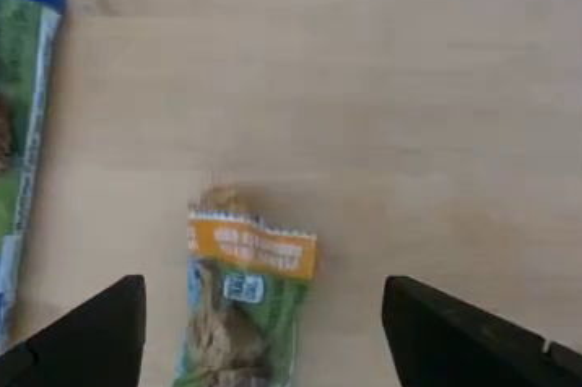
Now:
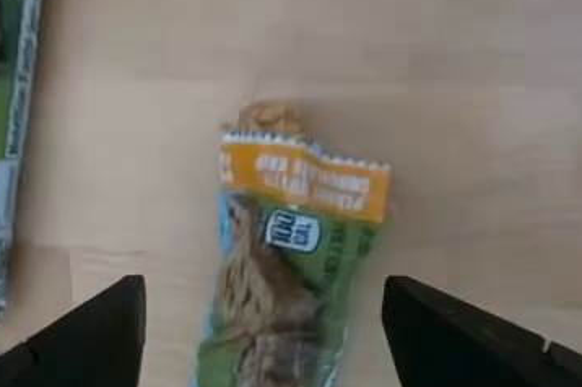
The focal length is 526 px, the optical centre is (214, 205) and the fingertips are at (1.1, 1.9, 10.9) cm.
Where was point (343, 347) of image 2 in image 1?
[290, 380]
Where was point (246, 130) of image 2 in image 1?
[206, 210]
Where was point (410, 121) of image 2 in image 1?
[329, 201]
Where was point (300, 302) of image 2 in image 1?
[252, 343]
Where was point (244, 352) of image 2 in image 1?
out of view
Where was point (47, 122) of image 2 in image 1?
[47, 204]
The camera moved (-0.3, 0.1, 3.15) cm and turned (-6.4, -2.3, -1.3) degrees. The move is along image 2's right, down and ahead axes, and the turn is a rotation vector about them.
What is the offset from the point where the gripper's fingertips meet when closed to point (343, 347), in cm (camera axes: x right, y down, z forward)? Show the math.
In image 1: (290, 380)
Lens distortion: small
With the camera's turn undone = (290, 380) rotated by (6.4, 2.3, 1.3) degrees = (306, 320)
Parallax in x = 306 - 343 = -37 px
Pixels from centre = 306 - 214 = 92 px
Depth = (focal length * move right - pixels from centre * move ahead) / parallax = (526 * (-0.3) - 92 * 3.15) / (-37) = (-157.8 - 289.8) / (-37) = -447.6 / (-37) = 12.1 cm
Right of the camera = (x - centre x) * depth / focal length = (343 - 214) * 12.1 / 526 = 3.0 cm
Down from the camera = (y - centre y) * depth / focal length = (347 - 205) * 12.1 / 526 = 3.3 cm
From the fingertips = (right, down, depth) - fingertips = (3.0, 3.3, 12.1) - (1.1, 1.9, 10.9) = (1.9, 1.4, 1.2) cm
Between the fingers? maybe
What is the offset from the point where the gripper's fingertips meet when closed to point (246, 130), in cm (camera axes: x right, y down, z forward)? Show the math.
In image 1: (206, 210)
Lens distortion: small
With the camera's turn undone = (206, 210) rotated by (6.4, 2.3, 1.3) degrees = (228, 151)
Parallax in y = 151 - 130 = 21 px
Pixels from centre = 151 - 205 = -54 px
Depth = (focal length * move down - pixels from centre * move ahead) / parallax = (526 * 0.1 - (-54) * 3.15) / 21 = (52.6 - (-170.1)) / 21 = 222.7 / 21 = 10.6 cm
Right of the camera = (x - centre x) * depth / focal length = (246 - 214) * 10.6 / 526 = 0.6 cm
Down from the camera = (y - centre y) * depth / focal length = (130 - 205) * 10.6 / 526 = -1.5 cm
From the fingertips = (right, down, depth) - fingertips = (0.6, -1.5, 10.6) - (1.1, 1.9, 10.9) = (-0.5, -3.4, -0.3) cm
Between the fingers? no
